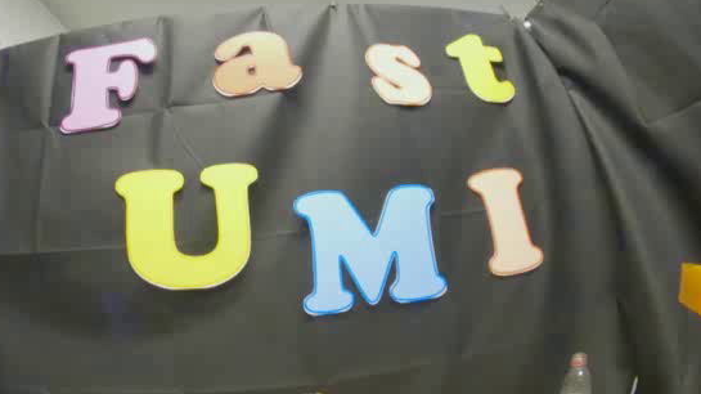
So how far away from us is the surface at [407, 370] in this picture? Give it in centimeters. 84.5
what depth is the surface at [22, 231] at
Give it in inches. 31.4
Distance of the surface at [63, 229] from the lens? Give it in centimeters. 82.7
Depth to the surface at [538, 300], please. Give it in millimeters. 915
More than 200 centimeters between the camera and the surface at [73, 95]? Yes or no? no
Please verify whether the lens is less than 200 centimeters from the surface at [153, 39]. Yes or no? yes
